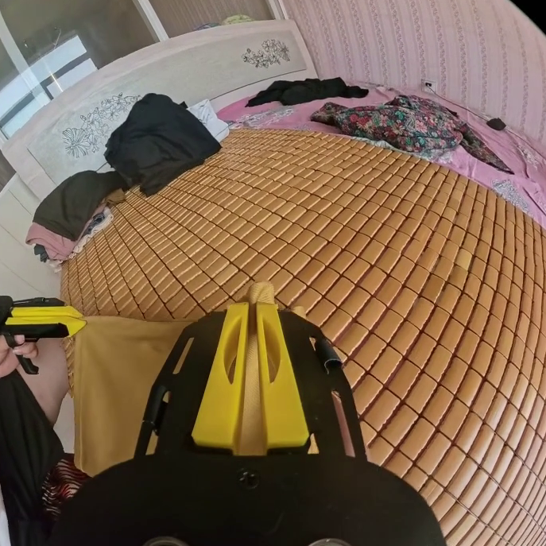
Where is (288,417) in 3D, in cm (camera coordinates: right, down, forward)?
(0.5, 4.4, 5.9)

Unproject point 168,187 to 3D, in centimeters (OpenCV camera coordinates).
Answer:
(-28.7, -24.6, 56.2)

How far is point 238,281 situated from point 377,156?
0.420 m

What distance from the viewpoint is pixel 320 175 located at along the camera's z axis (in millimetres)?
416

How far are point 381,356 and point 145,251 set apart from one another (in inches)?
16.37

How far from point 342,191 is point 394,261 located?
0.554ft

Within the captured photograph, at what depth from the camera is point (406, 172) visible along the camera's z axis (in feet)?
1.244

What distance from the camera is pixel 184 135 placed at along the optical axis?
1.865 feet

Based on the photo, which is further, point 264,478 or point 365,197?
point 365,197

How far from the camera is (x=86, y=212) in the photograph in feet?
1.621

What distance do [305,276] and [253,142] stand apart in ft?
1.743

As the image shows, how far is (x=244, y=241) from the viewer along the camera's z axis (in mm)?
339

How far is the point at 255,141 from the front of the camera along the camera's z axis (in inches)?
24.37

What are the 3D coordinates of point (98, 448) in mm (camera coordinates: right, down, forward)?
(-218, 216, 167)

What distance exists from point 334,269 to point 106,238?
56.1 cm

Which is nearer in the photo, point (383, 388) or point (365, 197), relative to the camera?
point (383, 388)

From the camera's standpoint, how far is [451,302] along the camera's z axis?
212 millimetres

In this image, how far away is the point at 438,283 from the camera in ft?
0.762

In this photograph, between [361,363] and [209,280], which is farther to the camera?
[209,280]

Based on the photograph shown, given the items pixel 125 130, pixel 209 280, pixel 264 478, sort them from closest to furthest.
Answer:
pixel 264 478 < pixel 209 280 < pixel 125 130

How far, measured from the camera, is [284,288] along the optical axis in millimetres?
272

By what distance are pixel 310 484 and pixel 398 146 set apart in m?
0.622

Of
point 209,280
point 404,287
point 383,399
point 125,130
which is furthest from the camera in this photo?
point 125,130
